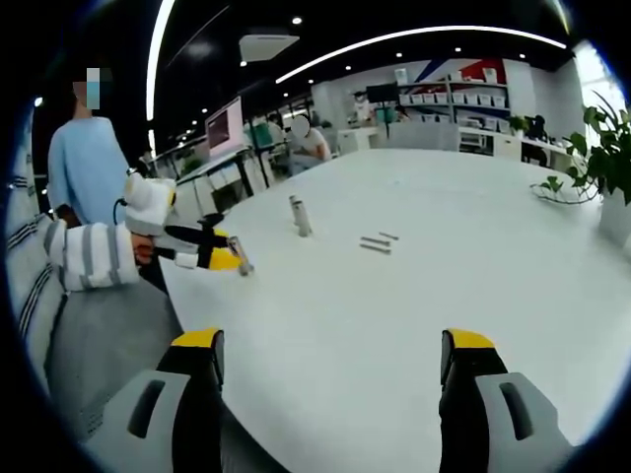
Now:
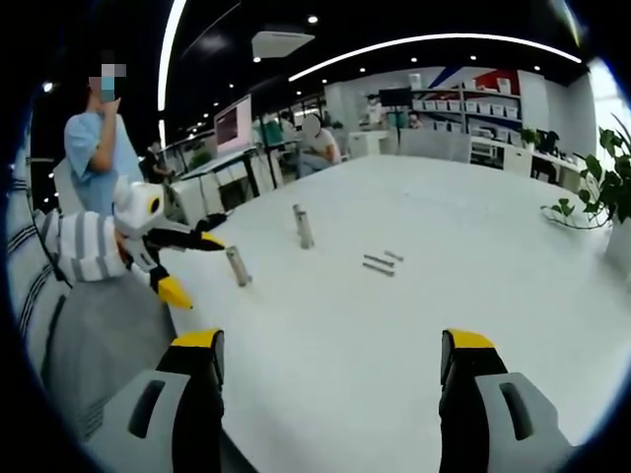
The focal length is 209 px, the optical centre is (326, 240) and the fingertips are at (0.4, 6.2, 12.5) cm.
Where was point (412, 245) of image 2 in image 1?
[406, 228]
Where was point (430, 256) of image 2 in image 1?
[423, 236]
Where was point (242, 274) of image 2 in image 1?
[243, 263]
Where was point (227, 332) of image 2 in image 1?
[227, 331]
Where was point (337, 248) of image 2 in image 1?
[334, 234]
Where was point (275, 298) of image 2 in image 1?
[277, 283]
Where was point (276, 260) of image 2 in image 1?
[276, 249]
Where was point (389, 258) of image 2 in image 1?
[385, 238]
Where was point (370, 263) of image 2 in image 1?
[366, 243]
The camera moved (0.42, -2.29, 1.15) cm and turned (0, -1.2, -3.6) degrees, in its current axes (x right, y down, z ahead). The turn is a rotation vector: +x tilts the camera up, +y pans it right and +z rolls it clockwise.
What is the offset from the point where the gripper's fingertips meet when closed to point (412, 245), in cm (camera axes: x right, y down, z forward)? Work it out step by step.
Match in image 1: (406, 228)
Lens distortion: too large to triangulate
Estimated depth ~ 32.9 cm
Right of the camera ~ 14.4 cm
Down from the camera ~ 1.0 cm
Offset = (right, down, depth) - fingertips = (14.4, 1.0, 32.9) - (0.4, 6.2, 12.5) = (14.0, -5.2, 20.4) cm
Between the fingers? no
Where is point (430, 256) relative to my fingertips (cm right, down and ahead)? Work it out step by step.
Match in image 1: (423, 236)
Lens distortion: too large to triangulate
Estimated depth ~ 29.6 cm
Right of the camera ~ 16.1 cm
Down from the camera ~ 2.6 cm
Offset = (right, down, depth) - fingertips = (16.1, 2.6, 29.6) - (0.4, 6.2, 12.5) = (15.7, -3.6, 17.1) cm
Between the fingers? no
